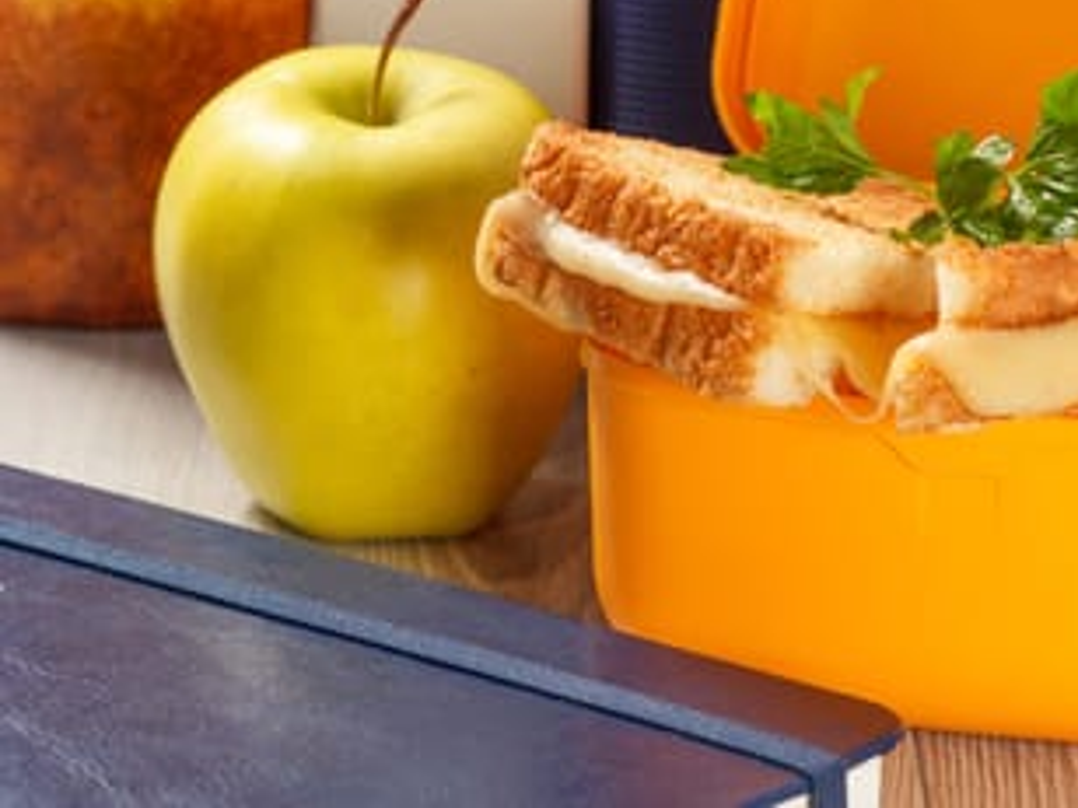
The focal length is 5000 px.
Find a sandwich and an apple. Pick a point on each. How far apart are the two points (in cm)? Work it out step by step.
Sandwich: pixel (939, 299), depth ~ 81.2 cm
Apple: pixel (358, 288), depth ~ 89.0 cm
Gap in the image plane ~ 10.3 cm
Depth gap = 89.0 - 81.2 = 7.8 cm
Distance = sqrt(gap in the image plane**2 + depth gap**2) = sqrt(10.3**2 + 7.8**2) = 12.9 cm
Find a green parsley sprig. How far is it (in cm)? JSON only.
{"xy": [985, 169], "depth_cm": 83.1}
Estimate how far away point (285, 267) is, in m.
0.889
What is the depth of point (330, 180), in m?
0.889
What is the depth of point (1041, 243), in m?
0.823
